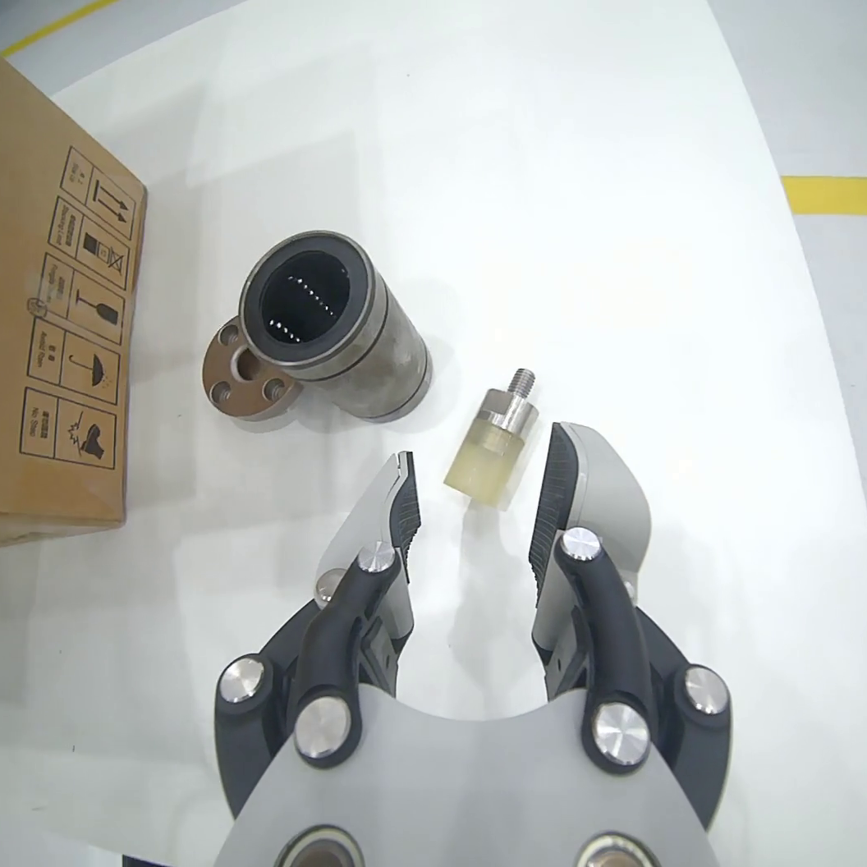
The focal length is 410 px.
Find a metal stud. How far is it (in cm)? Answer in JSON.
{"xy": [496, 437], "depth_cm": 16.9}
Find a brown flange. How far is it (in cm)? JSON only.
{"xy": [239, 380], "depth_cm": 19.5}
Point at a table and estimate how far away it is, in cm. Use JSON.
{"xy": [614, 246], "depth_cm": 19.7}
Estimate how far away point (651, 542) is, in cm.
17.0
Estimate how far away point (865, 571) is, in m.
0.153
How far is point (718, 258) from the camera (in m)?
0.186
